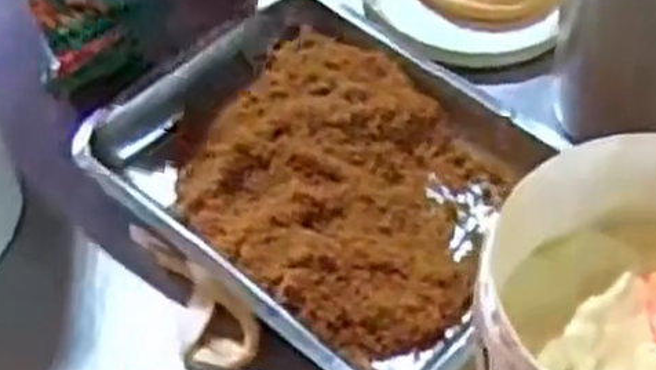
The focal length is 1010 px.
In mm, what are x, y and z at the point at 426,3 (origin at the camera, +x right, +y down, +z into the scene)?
(89, -162, 916)

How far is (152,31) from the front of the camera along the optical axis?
2.938 feet

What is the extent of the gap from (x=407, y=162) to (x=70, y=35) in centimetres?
29.3

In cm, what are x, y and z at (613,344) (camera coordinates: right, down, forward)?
(15.7, 8.7, 54.0)

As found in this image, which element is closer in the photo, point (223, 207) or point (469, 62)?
point (223, 207)

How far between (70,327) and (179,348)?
0.362 ft

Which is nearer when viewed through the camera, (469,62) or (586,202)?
(586,202)

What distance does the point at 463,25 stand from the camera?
903mm

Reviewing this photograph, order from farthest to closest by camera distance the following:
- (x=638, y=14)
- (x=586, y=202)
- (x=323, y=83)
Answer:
(x=323, y=83)
(x=638, y=14)
(x=586, y=202)

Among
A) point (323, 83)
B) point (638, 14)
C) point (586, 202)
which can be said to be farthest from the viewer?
point (323, 83)

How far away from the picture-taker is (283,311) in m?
0.67

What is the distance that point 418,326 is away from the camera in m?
0.70

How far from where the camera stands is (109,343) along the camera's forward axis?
28.54 inches

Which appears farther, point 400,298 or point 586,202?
point 400,298

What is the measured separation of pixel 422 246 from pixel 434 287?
43 mm

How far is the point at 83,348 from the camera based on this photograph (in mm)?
749

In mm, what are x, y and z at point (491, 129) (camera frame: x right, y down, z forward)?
(134, -46, 826)

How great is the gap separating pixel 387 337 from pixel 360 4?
35.5 cm

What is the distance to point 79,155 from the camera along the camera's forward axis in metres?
0.77

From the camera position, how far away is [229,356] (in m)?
0.70

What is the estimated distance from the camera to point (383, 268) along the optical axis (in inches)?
28.25

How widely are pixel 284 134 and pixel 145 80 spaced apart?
13.1cm

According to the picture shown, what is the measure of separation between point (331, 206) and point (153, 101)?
177 mm
